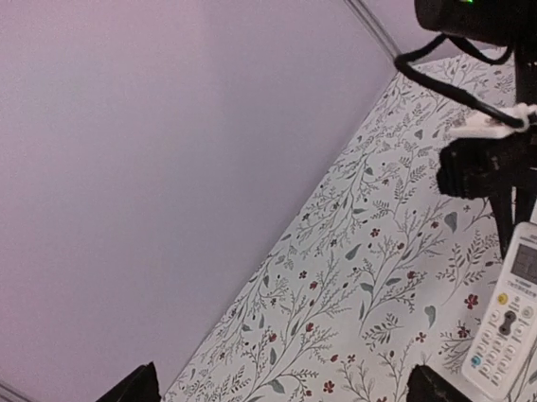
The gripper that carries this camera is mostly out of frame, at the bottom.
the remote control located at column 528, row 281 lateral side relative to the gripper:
right
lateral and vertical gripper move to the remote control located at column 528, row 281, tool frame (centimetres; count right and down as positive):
(17, 3)
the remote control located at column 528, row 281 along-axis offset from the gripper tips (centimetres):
8
